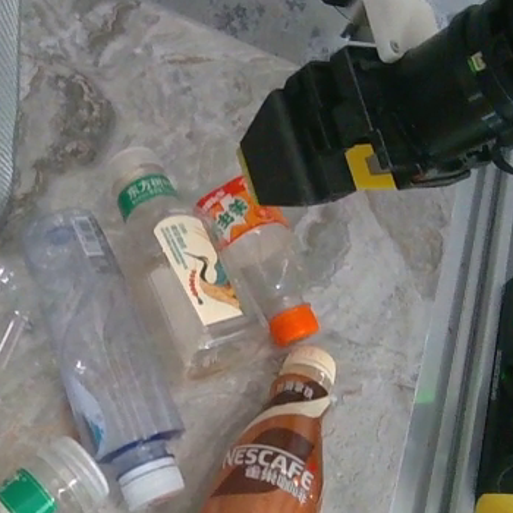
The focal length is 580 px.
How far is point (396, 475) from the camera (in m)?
0.363
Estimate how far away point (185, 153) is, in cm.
46.9
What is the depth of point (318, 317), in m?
0.412
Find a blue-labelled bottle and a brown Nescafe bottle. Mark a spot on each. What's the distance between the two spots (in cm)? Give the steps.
Blue-labelled bottle: at (107, 356), depth ≈ 32.3 cm
Brown Nescafe bottle: at (276, 494), depth ≈ 28.2 cm
Difference in the image plane ≈ 10.8 cm
Depth difference = 32.3 − 28.2 = 4.1 cm
Distance = √(difference in the image plane² + depth difference²) = √(10.8² + 4.1²) = 11.6 cm
